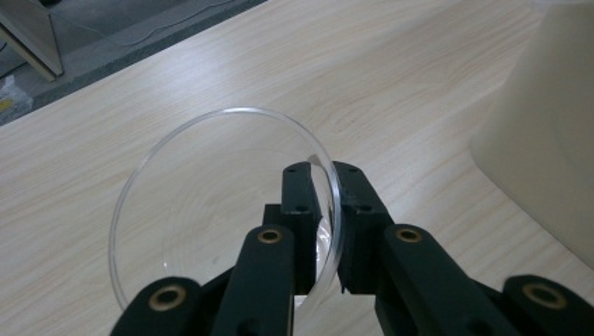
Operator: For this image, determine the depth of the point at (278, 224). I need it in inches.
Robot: The camera sees the point at (278, 224) at a depth of 3.2 inches.
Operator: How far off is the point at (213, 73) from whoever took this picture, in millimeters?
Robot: The depth of the point at (213, 73) is 257 millimeters.
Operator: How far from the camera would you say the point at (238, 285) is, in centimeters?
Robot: Along the camera's viewing axis, the point at (238, 285) is 5.7 centimeters out.
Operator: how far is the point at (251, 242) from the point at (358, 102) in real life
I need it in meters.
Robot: Measured in 3D, the distance from the point at (358, 102) to the point at (251, 242) is 0.176 meters.
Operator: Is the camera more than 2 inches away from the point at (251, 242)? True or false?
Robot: True.
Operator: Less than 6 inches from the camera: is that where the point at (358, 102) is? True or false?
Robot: False.
